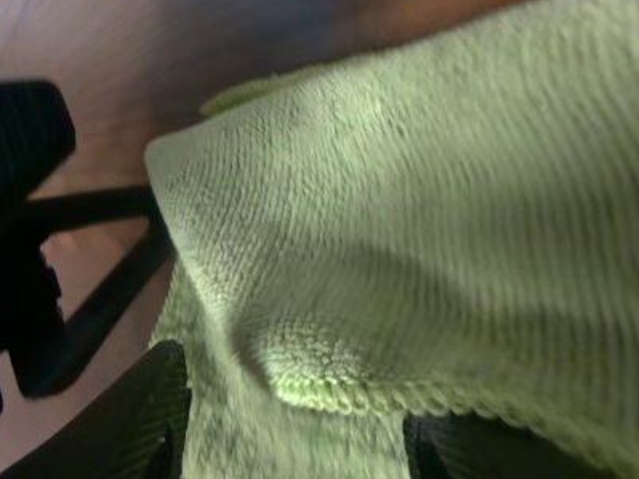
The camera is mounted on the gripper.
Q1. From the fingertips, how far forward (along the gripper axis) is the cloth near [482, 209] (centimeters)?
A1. 0.6

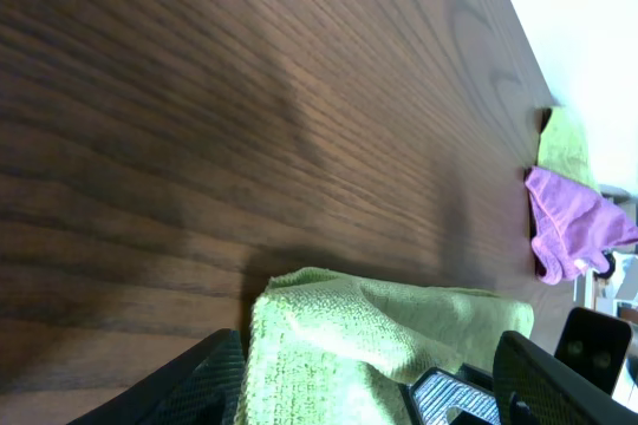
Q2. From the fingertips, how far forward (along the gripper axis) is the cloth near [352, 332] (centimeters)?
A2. 4.0

